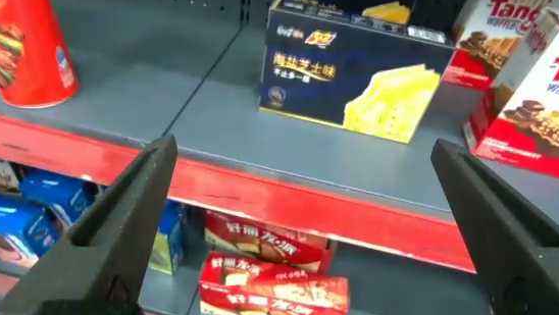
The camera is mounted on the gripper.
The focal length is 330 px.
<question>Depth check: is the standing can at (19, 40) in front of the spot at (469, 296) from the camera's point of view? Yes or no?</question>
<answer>Yes.</answer>
